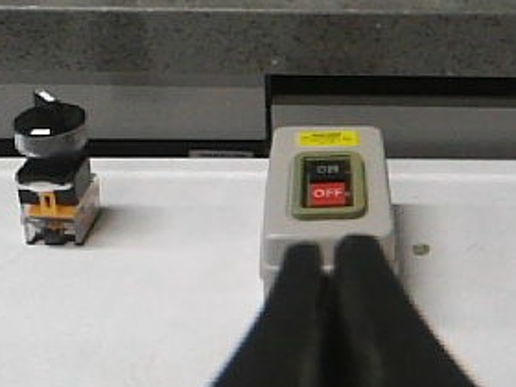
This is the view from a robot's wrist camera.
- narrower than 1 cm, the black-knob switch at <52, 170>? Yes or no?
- No
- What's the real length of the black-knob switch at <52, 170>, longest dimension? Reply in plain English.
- I'd say 7.4 cm.
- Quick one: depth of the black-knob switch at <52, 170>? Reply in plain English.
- It's roughly 42.5 cm from the lens.
